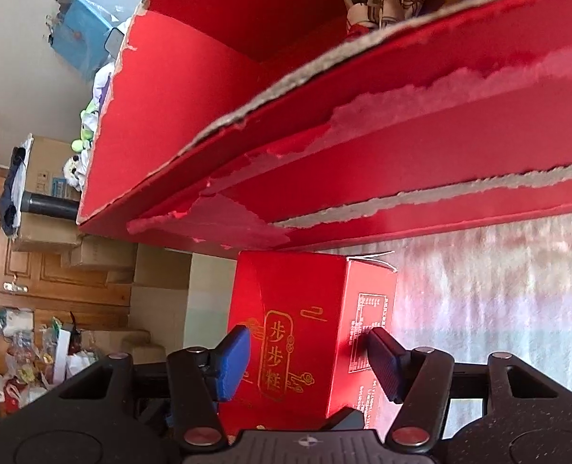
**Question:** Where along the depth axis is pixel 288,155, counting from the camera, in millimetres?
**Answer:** The camera is 80 millimetres from pixel 288,155.

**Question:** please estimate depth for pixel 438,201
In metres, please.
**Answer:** Looks like 0.112 metres.

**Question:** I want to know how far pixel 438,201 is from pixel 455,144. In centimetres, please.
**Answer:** I'd say 4.3 centimetres.

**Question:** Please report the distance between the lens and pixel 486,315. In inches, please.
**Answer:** It's 5.4 inches away.

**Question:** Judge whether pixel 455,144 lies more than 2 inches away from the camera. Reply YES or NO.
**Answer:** YES.

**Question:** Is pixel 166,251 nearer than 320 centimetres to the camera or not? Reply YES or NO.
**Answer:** YES.

